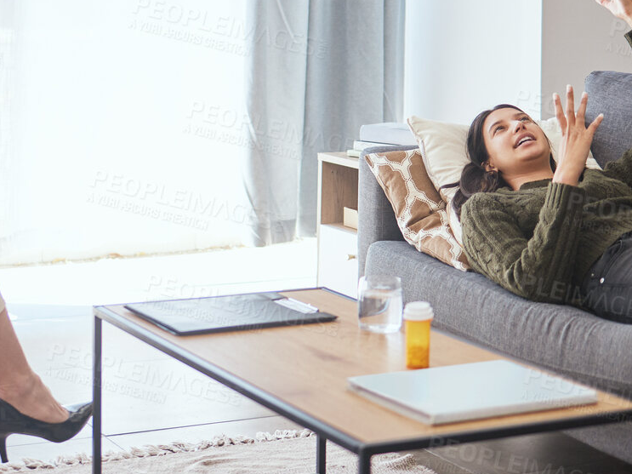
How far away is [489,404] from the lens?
1.71 m

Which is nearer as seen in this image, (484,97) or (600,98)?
(600,98)

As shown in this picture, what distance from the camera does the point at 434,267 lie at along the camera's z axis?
9.62 ft

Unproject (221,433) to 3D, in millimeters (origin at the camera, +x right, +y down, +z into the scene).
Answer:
(-211, 437, 2852)

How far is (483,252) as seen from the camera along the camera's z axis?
2.71m

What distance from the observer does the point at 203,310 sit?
2.31 meters

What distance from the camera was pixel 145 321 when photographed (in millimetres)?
2232

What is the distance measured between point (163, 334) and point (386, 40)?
9.21 ft

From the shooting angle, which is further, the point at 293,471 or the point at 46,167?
the point at 46,167

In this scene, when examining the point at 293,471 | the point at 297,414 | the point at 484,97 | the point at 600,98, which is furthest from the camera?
the point at 484,97

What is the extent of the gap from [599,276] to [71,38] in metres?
2.39

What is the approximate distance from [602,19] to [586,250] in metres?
1.67

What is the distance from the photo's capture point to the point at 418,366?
6.49ft

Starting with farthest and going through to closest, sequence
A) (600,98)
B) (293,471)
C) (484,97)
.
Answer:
(484,97) > (600,98) > (293,471)

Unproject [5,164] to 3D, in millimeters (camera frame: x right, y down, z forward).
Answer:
(-1065, -247, 4319)

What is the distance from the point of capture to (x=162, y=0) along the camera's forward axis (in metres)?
4.52

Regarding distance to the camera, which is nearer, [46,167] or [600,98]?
[600,98]

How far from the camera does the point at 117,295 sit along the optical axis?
13.6 feet

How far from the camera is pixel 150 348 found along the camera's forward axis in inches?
143

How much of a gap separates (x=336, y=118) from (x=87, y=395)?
1902 millimetres

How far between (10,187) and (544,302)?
2321 mm

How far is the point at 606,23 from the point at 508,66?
13.4 inches

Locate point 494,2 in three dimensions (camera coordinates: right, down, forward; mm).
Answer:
(602, -791, 4329)
